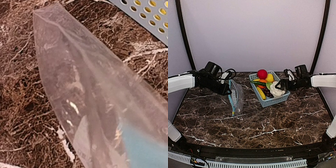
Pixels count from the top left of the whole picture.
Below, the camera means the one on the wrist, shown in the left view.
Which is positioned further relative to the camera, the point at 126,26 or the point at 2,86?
the point at 126,26

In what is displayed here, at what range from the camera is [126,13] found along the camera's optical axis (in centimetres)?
27.8

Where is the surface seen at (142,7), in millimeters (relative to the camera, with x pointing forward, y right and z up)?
(245, 68, 93)

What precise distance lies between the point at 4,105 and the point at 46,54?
74mm

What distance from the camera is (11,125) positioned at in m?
0.229

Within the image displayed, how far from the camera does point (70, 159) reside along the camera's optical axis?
228 millimetres

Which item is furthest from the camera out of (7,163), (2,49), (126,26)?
(126,26)

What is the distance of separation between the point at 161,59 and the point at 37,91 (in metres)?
0.162

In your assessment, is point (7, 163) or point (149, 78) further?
point (149, 78)

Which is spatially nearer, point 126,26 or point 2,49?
point 2,49

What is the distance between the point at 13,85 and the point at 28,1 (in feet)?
0.367

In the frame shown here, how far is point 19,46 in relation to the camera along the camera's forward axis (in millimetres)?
251

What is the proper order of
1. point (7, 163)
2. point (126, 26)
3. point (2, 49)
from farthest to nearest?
point (126, 26), point (2, 49), point (7, 163)

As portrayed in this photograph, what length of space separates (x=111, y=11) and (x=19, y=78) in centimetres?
14.6

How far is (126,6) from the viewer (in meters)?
0.264

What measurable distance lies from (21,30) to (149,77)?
0.557 ft

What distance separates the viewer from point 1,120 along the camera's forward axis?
22.8cm

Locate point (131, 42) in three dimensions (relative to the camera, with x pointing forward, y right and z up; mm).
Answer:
(271, 60, 54)

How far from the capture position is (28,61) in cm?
24.8

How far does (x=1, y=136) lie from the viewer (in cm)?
22.4

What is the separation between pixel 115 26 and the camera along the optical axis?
27.3cm

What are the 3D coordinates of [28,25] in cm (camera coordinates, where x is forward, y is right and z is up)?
(25.9, -7.0, 7.1)

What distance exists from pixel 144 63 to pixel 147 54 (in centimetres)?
1.3
